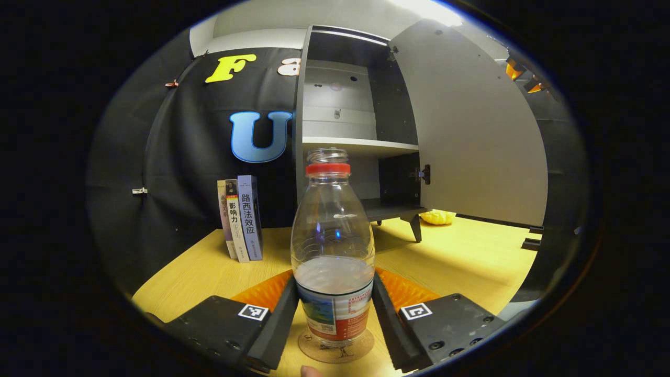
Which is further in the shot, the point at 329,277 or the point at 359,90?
the point at 359,90

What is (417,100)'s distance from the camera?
398 mm

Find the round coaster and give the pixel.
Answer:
(337, 352)

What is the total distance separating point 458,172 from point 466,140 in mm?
87

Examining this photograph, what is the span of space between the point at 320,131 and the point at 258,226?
0.448 meters

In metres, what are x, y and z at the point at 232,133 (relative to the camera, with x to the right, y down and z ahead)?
(-0.483, -0.310, 0.654)

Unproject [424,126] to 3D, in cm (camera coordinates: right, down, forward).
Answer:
(26.1, -20.6, 39.8)

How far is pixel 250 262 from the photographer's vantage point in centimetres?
38.1

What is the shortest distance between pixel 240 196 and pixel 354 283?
1.198 ft

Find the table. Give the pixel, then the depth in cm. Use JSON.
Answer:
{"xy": [460, 262], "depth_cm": 30.2}

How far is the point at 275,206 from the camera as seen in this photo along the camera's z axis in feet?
2.445

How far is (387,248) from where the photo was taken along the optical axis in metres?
0.457

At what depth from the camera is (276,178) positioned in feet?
2.424

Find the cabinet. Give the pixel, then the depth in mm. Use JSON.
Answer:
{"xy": [345, 120], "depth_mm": 638}

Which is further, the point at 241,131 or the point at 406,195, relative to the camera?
the point at 241,131

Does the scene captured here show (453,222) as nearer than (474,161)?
No

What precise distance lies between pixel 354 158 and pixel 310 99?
0.339 m

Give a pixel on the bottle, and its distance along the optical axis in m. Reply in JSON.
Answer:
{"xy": [333, 245], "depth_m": 0.096}

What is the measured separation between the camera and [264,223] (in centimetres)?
73.2

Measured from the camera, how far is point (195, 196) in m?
0.609

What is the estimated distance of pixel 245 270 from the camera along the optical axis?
327 millimetres
